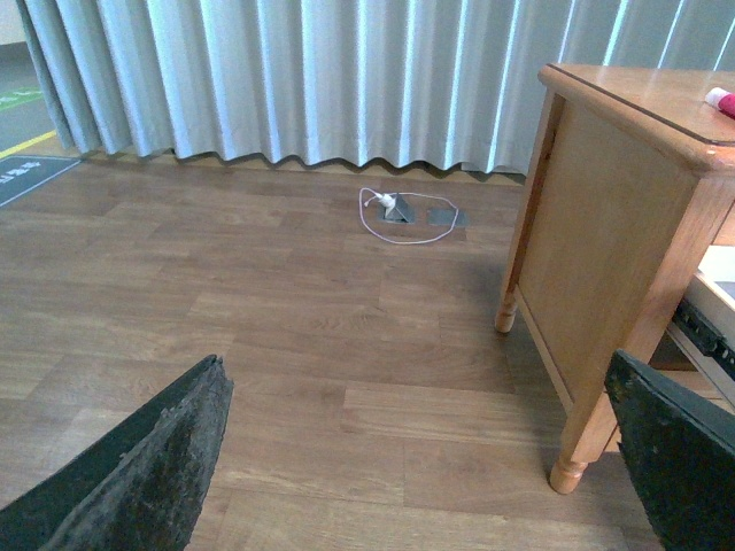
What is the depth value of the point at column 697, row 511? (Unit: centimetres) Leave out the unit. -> 7.5
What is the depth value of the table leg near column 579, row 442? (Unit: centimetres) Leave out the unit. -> 59.3
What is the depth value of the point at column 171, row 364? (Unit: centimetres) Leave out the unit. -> 88.9
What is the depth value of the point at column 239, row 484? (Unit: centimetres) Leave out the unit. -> 67.5
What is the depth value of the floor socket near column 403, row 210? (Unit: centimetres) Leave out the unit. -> 152.8
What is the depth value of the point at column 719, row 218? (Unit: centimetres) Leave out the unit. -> 40.2
